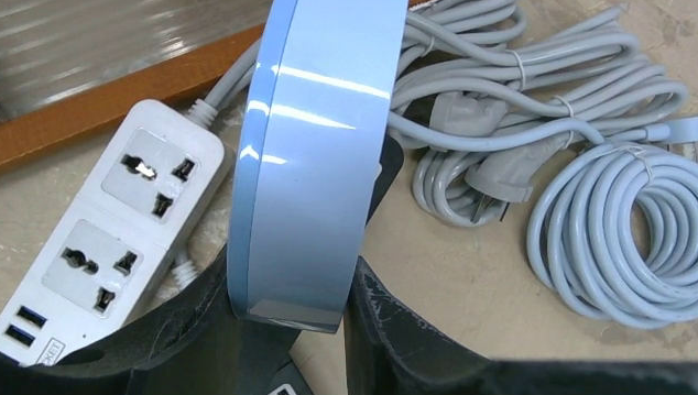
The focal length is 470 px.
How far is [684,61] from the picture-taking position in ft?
1.15

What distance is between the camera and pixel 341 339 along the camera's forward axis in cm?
27.0

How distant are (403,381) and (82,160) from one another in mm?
240

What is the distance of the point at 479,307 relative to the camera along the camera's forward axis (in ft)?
0.97

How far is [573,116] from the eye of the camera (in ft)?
0.90

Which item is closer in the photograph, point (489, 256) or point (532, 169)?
point (532, 169)

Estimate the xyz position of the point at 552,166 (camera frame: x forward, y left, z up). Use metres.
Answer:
(0.308, -0.128, 0.020)

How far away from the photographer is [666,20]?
0.35 m

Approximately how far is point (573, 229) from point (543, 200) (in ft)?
0.07

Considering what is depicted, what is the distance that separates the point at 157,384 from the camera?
0.07 meters

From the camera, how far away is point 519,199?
0.849ft

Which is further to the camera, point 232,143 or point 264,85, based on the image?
point 232,143

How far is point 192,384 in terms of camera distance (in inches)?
3.24

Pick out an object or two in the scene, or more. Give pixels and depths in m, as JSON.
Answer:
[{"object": "white power strip", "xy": [109, 238], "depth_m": 0.206}, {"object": "light-blue plug", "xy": [695, 128], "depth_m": 0.297}]

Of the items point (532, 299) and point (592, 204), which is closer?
point (592, 204)

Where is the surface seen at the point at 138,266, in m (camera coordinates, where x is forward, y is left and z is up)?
(0.209, 0.095, -0.031)

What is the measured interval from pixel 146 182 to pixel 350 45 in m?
0.16

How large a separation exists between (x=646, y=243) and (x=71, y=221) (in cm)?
34.1
